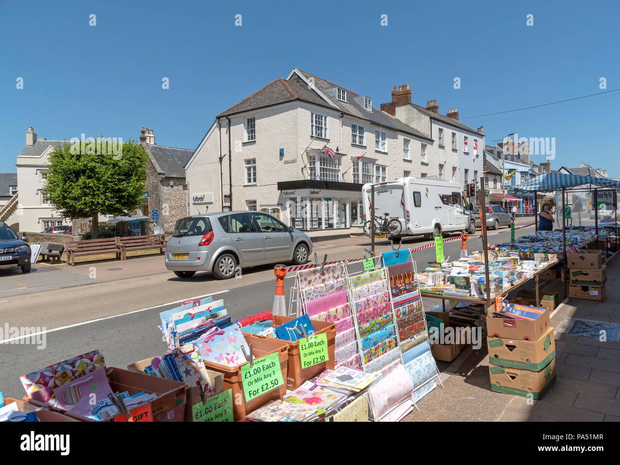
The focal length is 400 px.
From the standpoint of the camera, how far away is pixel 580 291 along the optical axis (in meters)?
7.36

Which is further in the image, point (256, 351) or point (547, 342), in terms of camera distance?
point (547, 342)

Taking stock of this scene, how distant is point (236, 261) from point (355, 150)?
715 inches

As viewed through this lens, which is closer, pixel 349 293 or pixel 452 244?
pixel 349 293

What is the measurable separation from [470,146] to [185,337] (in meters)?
44.3

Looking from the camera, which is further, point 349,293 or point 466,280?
point 466,280

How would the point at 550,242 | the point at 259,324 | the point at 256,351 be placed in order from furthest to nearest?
the point at 550,242 > the point at 259,324 > the point at 256,351

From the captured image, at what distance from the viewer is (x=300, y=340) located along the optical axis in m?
3.09

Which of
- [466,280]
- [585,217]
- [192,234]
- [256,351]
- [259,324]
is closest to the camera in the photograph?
[256,351]

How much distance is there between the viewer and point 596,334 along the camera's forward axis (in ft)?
18.0

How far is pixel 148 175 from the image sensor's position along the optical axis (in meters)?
32.8

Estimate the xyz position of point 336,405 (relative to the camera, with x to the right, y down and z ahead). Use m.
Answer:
(0.18, 1.18, 2.72)

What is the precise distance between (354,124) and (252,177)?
787 cm

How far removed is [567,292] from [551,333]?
4.68 metres

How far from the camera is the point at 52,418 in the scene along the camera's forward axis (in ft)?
6.80

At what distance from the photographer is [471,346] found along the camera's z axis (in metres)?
5.31

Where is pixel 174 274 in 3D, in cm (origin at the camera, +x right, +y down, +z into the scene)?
(-427, 133, 1263)

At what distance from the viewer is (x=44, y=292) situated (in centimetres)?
1014

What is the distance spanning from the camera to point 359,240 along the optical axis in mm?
23611

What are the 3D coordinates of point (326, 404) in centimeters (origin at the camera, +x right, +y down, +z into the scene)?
(11, 116, 271)

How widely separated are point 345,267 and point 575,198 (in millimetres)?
15791

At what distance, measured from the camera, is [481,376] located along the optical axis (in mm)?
4366

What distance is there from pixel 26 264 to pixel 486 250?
1469 cm
